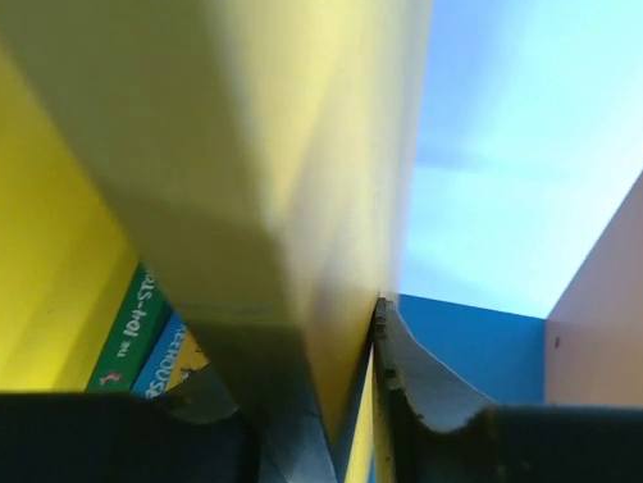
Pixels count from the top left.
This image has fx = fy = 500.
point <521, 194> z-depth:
494 millimeters
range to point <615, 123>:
397 millimeters
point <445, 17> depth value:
356 millimeters
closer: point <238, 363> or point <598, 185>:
point <238, 363>
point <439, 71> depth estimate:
395 millimeters
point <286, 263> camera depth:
65 millimeters
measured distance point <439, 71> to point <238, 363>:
368 millimeters
